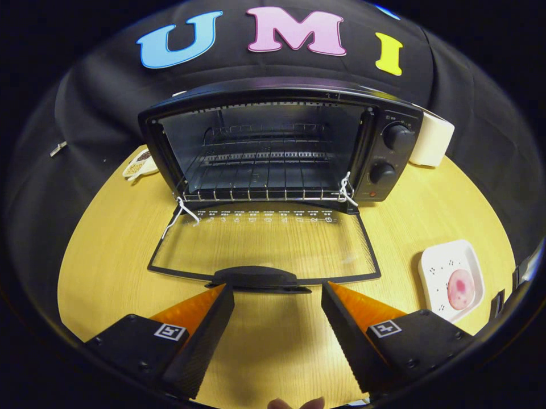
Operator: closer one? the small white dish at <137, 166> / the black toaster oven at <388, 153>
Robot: the black toaster oven
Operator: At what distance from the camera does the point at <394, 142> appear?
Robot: 17.3 centimetres
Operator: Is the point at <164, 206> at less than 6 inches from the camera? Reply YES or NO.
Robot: NO
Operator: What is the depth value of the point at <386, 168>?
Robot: 21.2 centimetres
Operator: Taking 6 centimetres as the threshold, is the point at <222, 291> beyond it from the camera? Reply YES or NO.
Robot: YES
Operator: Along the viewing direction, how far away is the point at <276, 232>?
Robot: 26.2 centimetres
